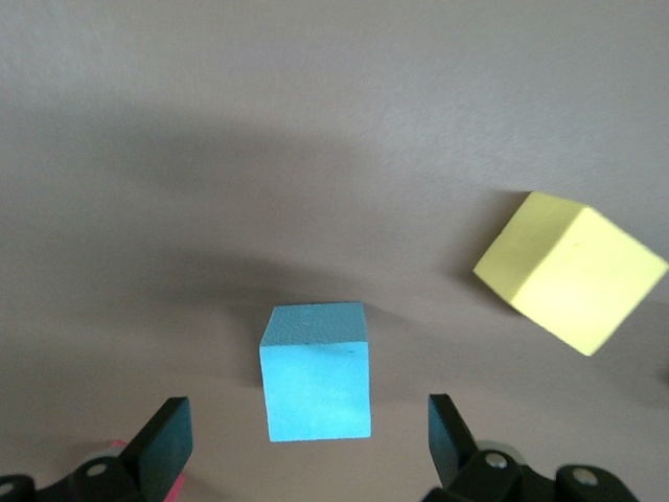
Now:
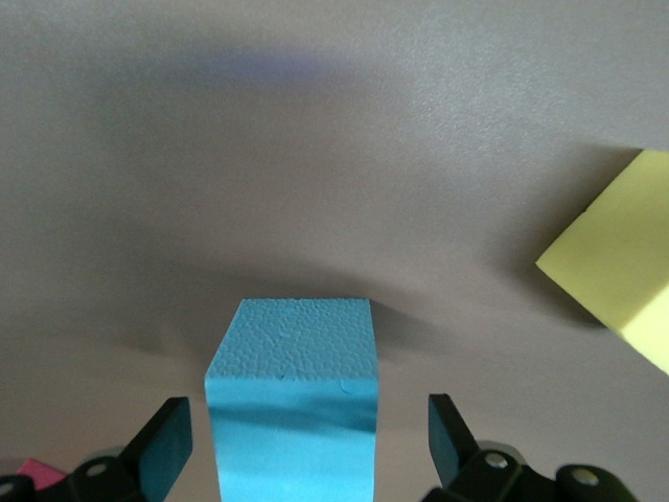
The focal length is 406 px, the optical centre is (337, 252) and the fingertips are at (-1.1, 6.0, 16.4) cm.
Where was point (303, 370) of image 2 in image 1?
[320, 340]
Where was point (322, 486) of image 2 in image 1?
[336, 421]
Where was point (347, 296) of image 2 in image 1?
[346, 300]
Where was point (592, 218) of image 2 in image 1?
[503, 237]
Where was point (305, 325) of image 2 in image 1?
[319, 318]
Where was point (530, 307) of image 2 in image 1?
[474, 302]
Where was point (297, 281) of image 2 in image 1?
[311, 291]
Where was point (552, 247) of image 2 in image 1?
[482, 259]
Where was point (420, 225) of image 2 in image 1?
[392, 248]
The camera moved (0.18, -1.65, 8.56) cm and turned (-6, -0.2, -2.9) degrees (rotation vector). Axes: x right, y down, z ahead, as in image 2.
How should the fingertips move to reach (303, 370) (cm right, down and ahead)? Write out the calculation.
In image 1: (320, 340)
Lens distortion: small
With the camera's turn undone = (320, 340) rotated by (6, 0.2, 2.9) degrees = (318, 295)
Parallax in y = 295 - 370 = -75 px
Pixels from centre = 295 - 252 = 43 px
Depth = (focal length * move down - pixels from centre * move ahead) / parallax = (406 * (-1.65) - 43 * 8.56) / (-75) = (-669.9 - 368.08) / (-75) = -1037.98 / (-75) = 13.8 cm
Right of the camera = (x - centre x) * depth / focal length = (303 - 337) * 13.8 / 406 = -1.2 cm
Down from the camera = (y - centre y) * depth / focal length = (370 - 252) * 13.8 / 406 = 4.0 cm
Offset = (right, down, depth) - fingertips = (-1.2, 4.0, 13.8) - (-1.1, 6.0, 16.4) = (-0.1, -2.0, -2.6) cm
Would closing now pinch that exact spot? no
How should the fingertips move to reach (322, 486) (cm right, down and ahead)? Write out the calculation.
In image 1: (336, 421)
Lens distortion: small
With the camera's turn undone = (336, 421) rotated by (6, 0.2, 2.9) degrees = (330, 373)
Parallax in y = 373 - 486 = -113 px
Pixels from centre = 373 - 252 = 121 px
Depth = (focal length * move down - pixels from centre * move ahead) / parallax = (406 * (-1.65) - 121 * 8.56) / (-113) = (-669.9 - 1035.76) / (-113) = -1705.66 / (-113) = 15.1 cm
Right of the camera = (x - centre x) * depth / focal length = (322 - 337) * 15.1 / 406 = -0.6 cm
Down from the camera = (y - centre y) * depth / focal length = (486 - 252) * 15.1 / 406 = 8.7 cm
Offset = (right, down, depth) - fingertips = (-0.6, 8.7, 15.1) - (-1.1, 6.0, 16.4) = (0.5, 2.7, -1.3) cm
Would closing now pinch that exact spot? no
